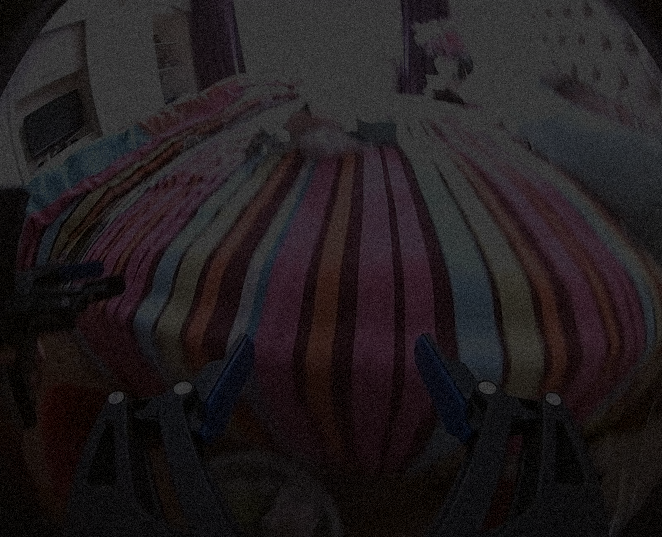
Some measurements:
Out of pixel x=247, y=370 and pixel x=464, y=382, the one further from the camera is pixel x=247, y=370.
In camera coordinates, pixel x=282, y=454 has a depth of 238 millimeters.
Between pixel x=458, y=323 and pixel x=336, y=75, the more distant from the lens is pixel x=336, y=75.
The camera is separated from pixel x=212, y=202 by 301 millimeters.
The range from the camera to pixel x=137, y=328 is 178 millimeters.
